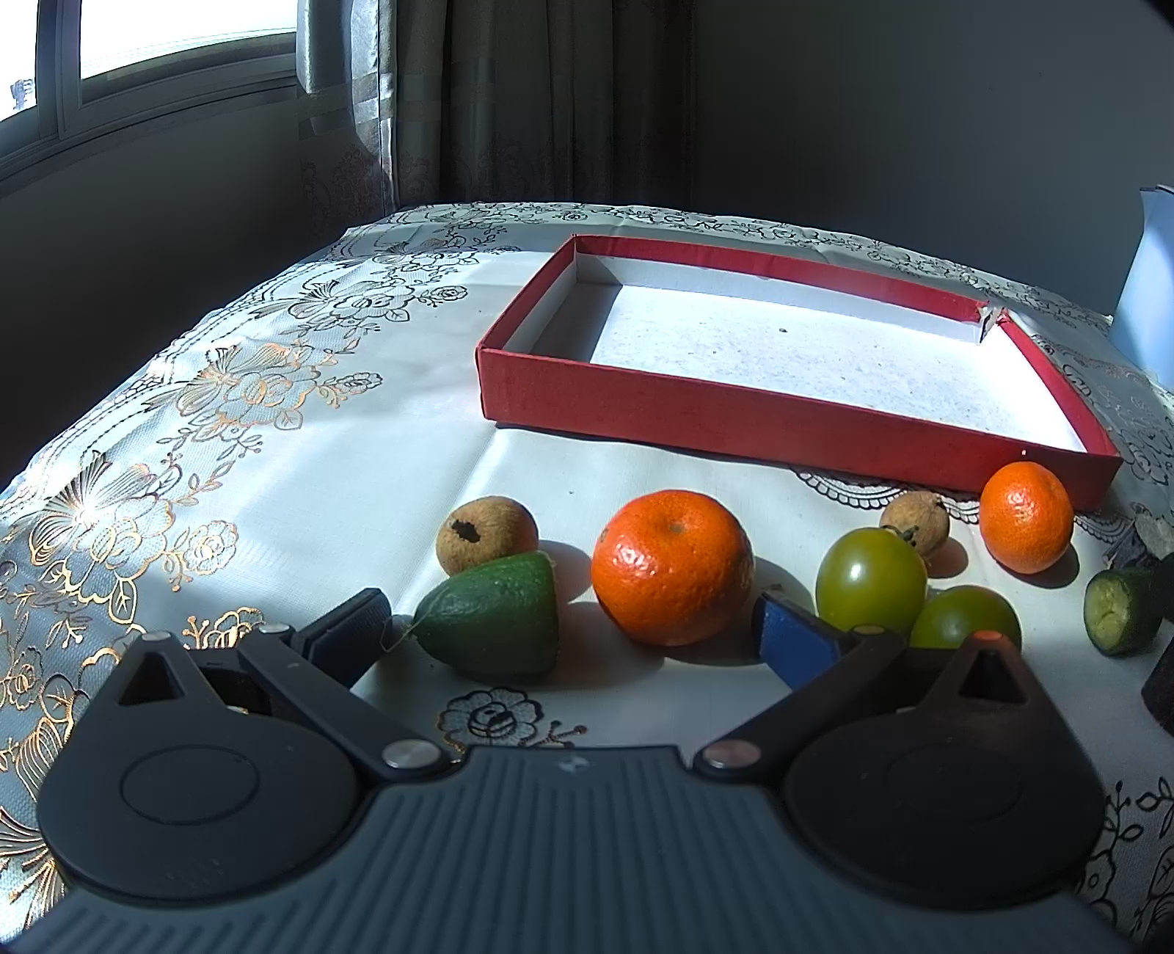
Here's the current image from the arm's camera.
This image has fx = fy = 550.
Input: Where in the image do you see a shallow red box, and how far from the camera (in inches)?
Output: (x=639, y=411), 8 inches
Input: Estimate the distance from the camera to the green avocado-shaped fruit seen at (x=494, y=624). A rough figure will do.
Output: Roughly 5 inches.
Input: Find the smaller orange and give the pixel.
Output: (x=1026, y=517)
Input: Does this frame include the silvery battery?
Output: No
